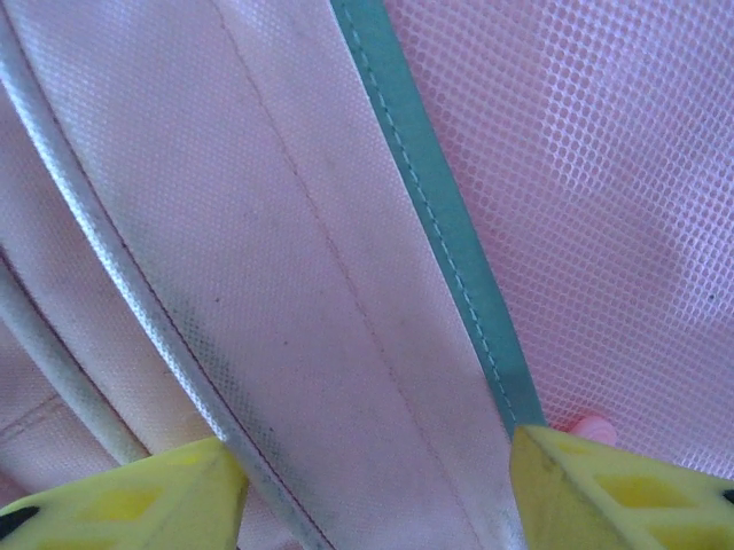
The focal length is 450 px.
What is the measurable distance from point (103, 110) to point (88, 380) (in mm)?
52

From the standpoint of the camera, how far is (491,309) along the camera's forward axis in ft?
0.31

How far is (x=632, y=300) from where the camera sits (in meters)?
0.10

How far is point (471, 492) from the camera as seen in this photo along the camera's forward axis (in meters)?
0.10

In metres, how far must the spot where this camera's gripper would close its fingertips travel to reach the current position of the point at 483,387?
0.03

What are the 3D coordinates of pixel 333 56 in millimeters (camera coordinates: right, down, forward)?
(-6, -38, 77)

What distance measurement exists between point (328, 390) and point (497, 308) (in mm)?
39

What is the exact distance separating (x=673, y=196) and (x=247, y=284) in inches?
3.66

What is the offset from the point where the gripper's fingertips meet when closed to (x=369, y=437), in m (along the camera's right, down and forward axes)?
(-0.002, -0.002, 0.001)

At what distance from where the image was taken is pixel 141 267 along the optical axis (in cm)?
7.5

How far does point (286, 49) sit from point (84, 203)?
0.137 ft

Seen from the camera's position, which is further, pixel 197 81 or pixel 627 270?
pixel 627 270

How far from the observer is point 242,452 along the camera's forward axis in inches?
3.36

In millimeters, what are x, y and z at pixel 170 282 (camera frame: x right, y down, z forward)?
(-35, 1, 77)

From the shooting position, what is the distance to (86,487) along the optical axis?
7.0 centimetres

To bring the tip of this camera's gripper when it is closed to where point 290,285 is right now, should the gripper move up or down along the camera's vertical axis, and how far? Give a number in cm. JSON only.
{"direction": "up", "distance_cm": 3.5}

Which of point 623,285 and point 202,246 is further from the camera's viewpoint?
point 623,285

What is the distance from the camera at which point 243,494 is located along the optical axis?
0.300ft

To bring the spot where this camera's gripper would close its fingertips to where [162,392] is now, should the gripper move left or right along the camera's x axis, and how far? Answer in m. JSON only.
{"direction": "left", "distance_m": 0.044}

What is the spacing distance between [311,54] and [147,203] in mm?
38

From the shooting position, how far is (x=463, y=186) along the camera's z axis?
89mm

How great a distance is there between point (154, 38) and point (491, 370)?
0.09 m

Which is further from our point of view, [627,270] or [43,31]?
[627,270]

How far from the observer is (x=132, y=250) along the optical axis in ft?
0.24

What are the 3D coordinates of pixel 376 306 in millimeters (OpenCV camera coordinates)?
(1, 6, 89)
